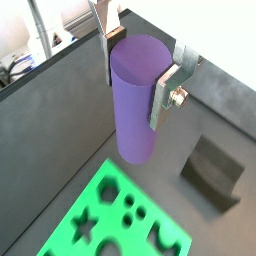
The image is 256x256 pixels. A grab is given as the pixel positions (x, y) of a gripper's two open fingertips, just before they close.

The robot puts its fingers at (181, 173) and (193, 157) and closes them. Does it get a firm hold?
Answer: No

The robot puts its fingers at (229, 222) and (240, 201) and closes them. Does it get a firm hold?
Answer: No

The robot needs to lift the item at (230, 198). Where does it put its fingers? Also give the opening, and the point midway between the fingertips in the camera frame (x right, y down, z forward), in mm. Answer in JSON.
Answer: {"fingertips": [[206, 202], [216, 183]], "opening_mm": 49, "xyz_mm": [207, 114, 370]}

